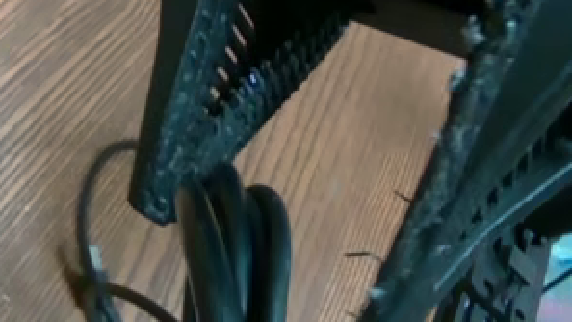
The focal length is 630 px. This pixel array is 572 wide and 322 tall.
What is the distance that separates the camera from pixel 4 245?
0.27 m

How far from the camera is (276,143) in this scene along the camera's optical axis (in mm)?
389

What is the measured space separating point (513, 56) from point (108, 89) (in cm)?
27.1

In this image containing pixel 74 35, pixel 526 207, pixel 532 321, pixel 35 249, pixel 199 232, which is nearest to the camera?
pixel 199 232

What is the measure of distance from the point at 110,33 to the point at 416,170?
0.23m

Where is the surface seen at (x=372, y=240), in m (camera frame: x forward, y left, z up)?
(0.411, -0.056, -0.052)

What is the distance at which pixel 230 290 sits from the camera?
85mm

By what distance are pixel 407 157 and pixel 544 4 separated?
368 millimetres

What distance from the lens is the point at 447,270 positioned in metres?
0.11

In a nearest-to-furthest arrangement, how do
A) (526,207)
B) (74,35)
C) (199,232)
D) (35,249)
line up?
(199,232), (526,207), (35,249), (74,35)

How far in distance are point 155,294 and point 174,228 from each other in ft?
0.12

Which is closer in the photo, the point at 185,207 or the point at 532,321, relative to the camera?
the point at 185,207

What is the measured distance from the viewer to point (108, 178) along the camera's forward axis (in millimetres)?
315

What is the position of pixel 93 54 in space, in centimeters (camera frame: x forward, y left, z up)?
(33.4, 10.2, 5.6)

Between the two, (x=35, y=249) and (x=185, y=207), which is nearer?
(x=185, y=207)

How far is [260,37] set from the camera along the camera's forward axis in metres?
0.14

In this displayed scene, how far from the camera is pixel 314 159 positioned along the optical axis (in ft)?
1.32

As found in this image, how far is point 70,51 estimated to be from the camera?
32.6 centimetres

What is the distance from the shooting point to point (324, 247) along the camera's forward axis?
384mm

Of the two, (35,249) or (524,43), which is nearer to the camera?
(524,43)

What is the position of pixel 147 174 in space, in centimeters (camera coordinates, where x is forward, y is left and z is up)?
(12.4, 2.8, -0.3)

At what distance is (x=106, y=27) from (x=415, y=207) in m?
0.28

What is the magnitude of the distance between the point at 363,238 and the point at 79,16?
0.21 meters
